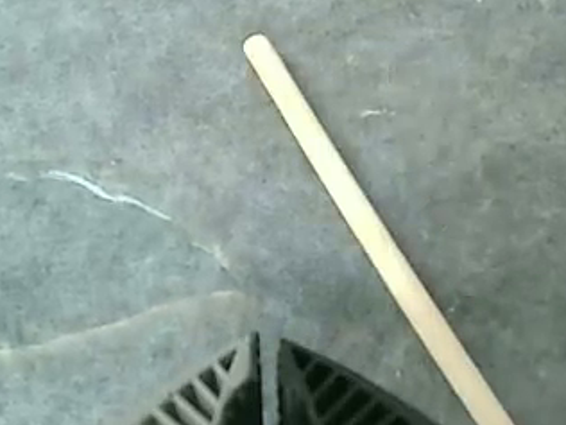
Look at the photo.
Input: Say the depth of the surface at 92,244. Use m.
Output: It's roughly 0.18 m from the lens.
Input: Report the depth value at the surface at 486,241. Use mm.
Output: Maybe 164 mm.
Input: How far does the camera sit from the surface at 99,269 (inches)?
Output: I'd estimate 7 in.
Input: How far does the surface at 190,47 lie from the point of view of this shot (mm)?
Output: 184 mm.
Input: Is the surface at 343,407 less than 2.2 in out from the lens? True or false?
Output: false
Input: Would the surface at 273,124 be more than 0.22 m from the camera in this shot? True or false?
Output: false
